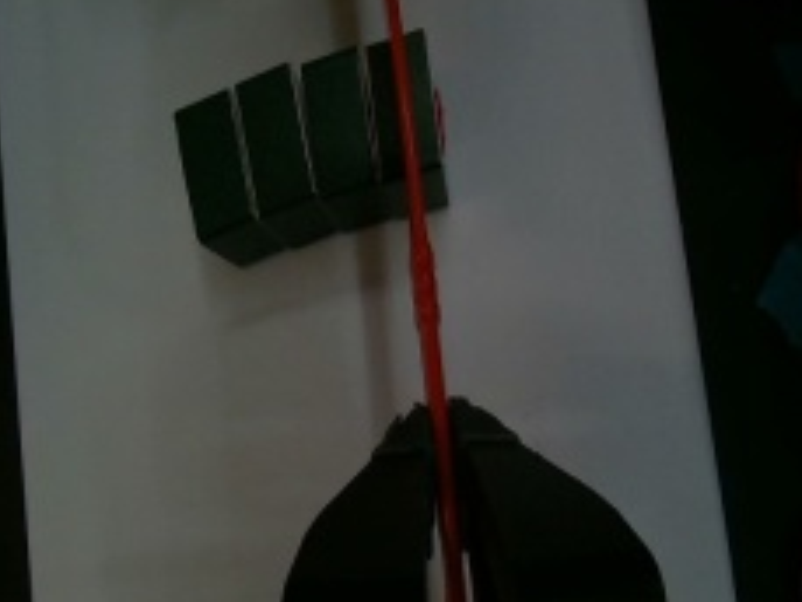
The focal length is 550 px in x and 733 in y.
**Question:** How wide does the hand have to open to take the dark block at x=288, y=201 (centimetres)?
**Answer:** Probably around 2.0 centimetres.

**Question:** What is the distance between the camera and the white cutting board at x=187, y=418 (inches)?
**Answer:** I'd estimate 8.6 inches.

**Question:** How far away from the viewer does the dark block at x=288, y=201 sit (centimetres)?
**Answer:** The depth is 17.8 centimetres.

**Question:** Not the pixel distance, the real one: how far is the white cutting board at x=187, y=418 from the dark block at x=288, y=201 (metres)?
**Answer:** Close to 0.086 metres.

